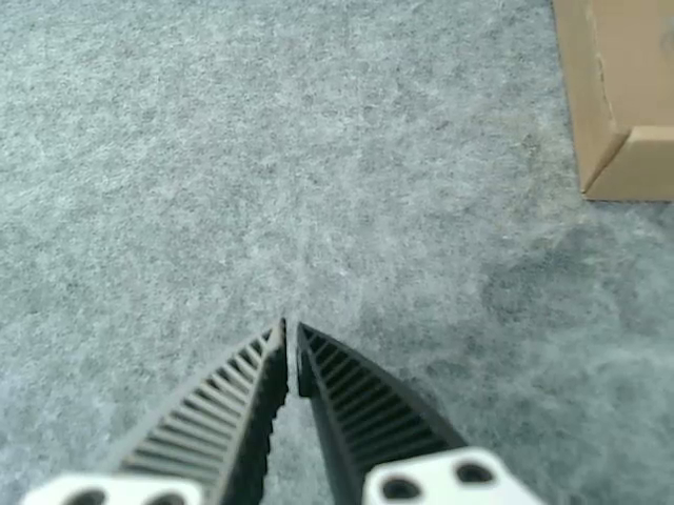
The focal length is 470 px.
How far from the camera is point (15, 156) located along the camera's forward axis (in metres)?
0.20

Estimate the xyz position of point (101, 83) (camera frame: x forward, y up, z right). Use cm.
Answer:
(20.5, 7.5, -10.1)

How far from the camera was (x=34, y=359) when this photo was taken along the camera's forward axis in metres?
0.17

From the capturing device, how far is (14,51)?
8.61 inches

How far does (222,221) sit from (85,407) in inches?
3.11

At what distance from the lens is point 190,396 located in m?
0.10

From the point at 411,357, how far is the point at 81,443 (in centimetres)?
11.3

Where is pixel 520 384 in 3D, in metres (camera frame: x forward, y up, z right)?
(0.150, -0.040, 0.058)

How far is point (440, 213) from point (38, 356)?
15.2 centimetres

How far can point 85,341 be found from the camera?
6.69 inches

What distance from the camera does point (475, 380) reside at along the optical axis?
148 mm

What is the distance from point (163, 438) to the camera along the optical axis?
0.284 ft

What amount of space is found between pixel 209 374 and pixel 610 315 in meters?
0.13

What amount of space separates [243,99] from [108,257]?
0.08m

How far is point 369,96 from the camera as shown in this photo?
0.620 feet

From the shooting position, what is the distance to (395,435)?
87 mm

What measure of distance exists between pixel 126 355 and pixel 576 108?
0.610ft

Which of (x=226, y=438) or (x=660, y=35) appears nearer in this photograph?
(x=226, y=438)

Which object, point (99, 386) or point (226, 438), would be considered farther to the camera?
point (99, 386)

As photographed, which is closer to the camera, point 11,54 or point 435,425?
point 435,425

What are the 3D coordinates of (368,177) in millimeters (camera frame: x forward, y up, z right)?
(176, 30, 12)
